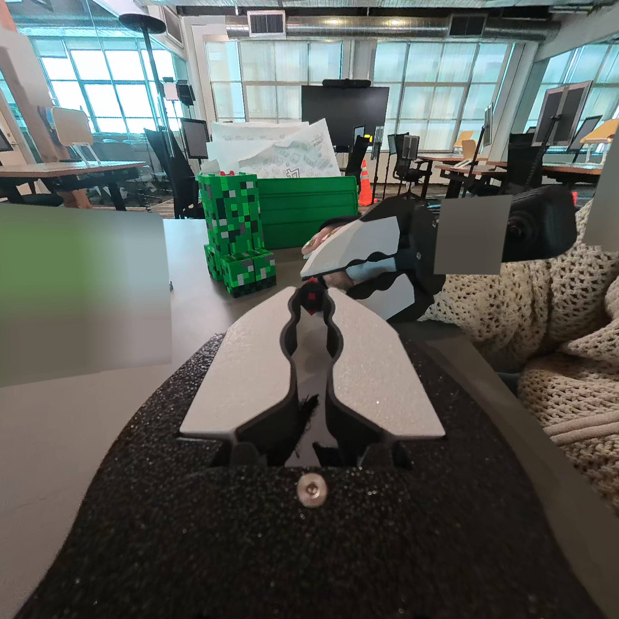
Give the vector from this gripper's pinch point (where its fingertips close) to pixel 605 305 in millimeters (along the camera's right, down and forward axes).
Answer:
(301, 5, 121)

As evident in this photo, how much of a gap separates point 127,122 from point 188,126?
3746mm

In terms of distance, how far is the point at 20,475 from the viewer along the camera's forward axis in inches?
6.31

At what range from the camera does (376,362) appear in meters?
0.083

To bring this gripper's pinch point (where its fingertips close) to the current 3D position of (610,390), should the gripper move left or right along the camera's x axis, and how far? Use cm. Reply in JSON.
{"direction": "right", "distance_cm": 23.4}

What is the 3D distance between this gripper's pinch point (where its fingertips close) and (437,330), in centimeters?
21.1

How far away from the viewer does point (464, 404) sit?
70 mm

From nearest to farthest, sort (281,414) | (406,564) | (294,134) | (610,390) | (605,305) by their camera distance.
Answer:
1. (406,564)
2. (281,414)
3. (610,390)
4. (605,305)
5. (294,134)

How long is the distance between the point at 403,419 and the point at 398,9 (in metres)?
6.812

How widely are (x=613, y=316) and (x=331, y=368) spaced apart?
1.094 feet

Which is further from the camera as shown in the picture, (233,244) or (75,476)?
(233,244)

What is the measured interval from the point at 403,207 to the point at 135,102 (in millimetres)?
6503

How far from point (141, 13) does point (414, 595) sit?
645.9cm

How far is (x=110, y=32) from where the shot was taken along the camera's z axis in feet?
12.769

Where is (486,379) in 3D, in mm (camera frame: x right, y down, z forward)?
(158, 63, 231)

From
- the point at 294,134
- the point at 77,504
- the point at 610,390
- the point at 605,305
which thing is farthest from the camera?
the point at 294,134

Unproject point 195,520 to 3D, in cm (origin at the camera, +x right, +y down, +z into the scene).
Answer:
(-2.0, 3.7, 4.5)

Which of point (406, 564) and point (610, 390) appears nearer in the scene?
point (406, 564)

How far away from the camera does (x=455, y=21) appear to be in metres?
4.403

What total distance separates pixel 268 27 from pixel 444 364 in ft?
22.394

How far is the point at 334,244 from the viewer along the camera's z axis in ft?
0.514

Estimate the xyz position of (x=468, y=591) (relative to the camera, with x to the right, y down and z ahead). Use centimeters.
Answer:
(2.4, 4.2, 3.8)

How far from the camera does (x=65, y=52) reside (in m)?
4.193

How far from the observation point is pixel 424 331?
292 millimetres

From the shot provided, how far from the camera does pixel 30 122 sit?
2.482 meters

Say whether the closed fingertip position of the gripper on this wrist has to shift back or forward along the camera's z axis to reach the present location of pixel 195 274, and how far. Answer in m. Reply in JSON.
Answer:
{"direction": "forward", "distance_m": 0.273}

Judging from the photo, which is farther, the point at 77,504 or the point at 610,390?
the point at 610,390
